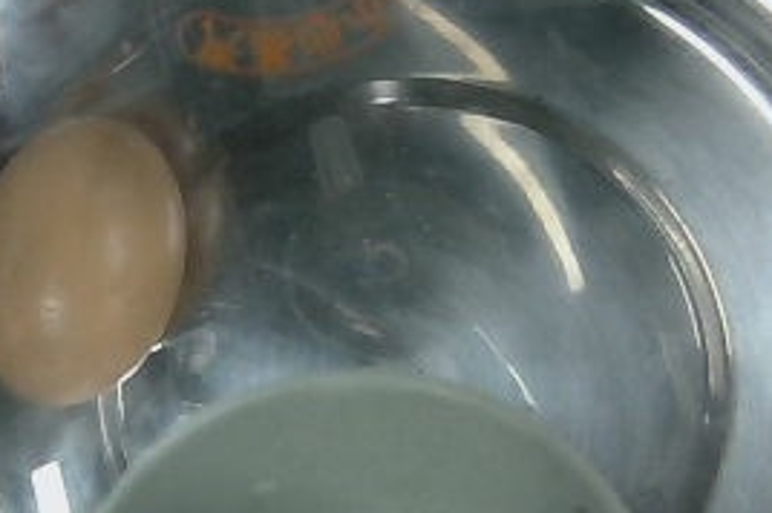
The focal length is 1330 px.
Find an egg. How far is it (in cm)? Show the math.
Location: (70, 223)
Edge pixels: (76, 119), (76, 402)
Size in the image = 402 - 119 = 283 px
Actual size ≈ 5.1 cm
Depth = focal length · actual size / size in the image = 1330 · 5.1 / 283 = 24.0 cm
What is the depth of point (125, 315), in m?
0.231
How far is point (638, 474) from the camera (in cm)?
24.3
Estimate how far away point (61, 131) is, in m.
0.220
